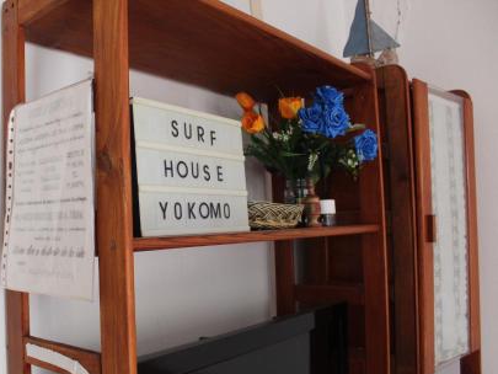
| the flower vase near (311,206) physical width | 0.04 m. |
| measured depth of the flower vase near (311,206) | 1.43 m. |
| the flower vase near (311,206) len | 0.11 m. |
